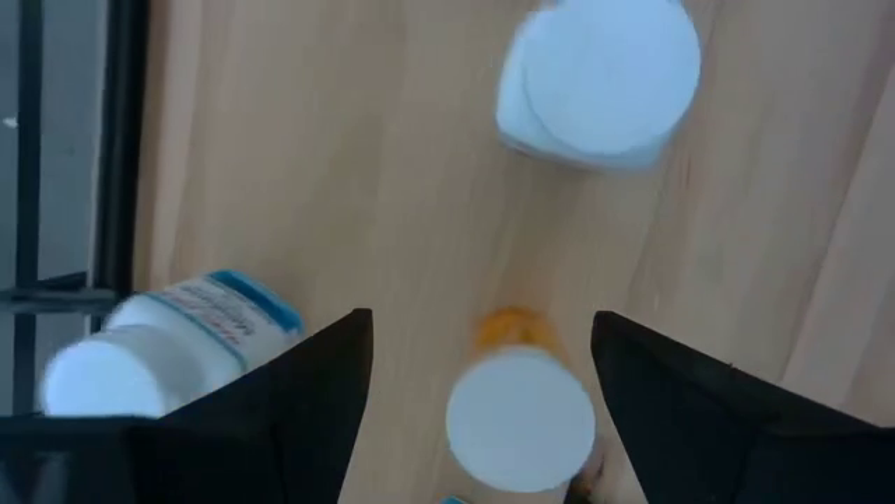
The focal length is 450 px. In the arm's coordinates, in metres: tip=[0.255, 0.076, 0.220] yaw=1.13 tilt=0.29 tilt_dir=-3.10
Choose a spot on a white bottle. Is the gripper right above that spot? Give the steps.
White bottle: at (190, 333)
Going straight down, the gripper lands at: (503, 281)
Offset right in the image ≈ -0.104 m
Offset up in the image ≈ -0.010 m
Image right, in the arm's axes = (cos(yaw), sin(yaw)) = (cos(1.13), sin(1.13)) = (0.427, 0.904)
Image up, in the arm's axes = (-sin(yaw), cos(yaw)) = (-0.904, 0.427)
Move = offset right × image right + offset up × image up = -0.104 × (0.427, 0.904) + (-0.010) × (-0.904, 0.427) = (-0.035, -0.098) m
Target = tip + move = (0.255, 0.076) + (-0.035, -0.098) = (0.220, -0.022) m
Length of the move = √((-0.035)² + (-0.098)²) = 0.104 m
Lined up (within 0.02 m)? 0.104 ≥ 0.02, so no
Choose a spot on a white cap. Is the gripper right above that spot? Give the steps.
White cap: at (520, 408)
Going straight down, the gripper lands at: (503, 281)
Offset right in the image ≈ 0.007 m
Offset up in the image ≈ -0.027 m
Image right, in the arm's axes = (cos(yaw), sin(yaw)) = (cos(1.13), sin(1.13)) = (0.427, 0.904)
Image up, in the arm's axes = (-sin(yaw), cos(yaw)) = (-0.904, 0.427)
Move = offset right × image right + offset up × image up = 0.007 × (0.427, 0.904) + (-0.027) × (-0.904, 0.427) = (0.027, -0.005) m
Target = tip + move = (0.255, 0.076) + (0.027, -0.005) = (0.282, 0.071) m
Length of the move = √(0.027² + (-0.005)²) = 0.027 m
Lined up (within 0.02 m)? 0.027 ≥ 0.02, so no
